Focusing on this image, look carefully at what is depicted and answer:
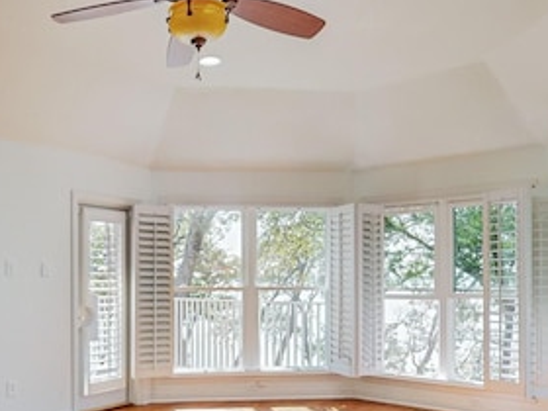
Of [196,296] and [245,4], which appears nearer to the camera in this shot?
[245,4]

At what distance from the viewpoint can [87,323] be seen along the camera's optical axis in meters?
5.11

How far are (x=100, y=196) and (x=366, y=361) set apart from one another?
3.06 m

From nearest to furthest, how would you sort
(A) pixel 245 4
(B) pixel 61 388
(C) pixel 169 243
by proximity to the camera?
1. (A) pixel 245 4
2. (B) pixel 61 388
3. (C) pixel 169 243

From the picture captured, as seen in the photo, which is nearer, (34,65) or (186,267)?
(34,65)

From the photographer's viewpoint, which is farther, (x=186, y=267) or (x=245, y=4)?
(x=186, y=267)

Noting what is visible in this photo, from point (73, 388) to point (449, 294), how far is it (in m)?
3.63

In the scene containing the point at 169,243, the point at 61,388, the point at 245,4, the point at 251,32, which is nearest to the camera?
the point at 245,4

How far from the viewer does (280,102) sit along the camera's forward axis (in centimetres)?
539

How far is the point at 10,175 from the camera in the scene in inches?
180

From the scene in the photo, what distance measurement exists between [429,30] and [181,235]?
310 cm

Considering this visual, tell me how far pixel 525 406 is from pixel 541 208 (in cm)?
174

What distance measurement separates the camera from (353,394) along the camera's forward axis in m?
6.03

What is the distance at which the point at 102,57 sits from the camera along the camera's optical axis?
4.23 metres

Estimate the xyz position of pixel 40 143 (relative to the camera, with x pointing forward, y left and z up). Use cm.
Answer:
(482, 202, 52)

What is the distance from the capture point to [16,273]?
179 inches

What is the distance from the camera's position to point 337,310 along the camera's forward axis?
5.91 meters

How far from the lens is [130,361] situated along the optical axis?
5503 mm

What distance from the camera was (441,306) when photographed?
18.8 feet

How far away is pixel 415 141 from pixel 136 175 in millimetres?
2700

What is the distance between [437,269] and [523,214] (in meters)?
0.94

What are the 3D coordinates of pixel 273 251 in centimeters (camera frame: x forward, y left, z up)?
(617, 4, -51)

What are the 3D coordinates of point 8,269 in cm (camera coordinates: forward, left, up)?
(448, 219, -52)
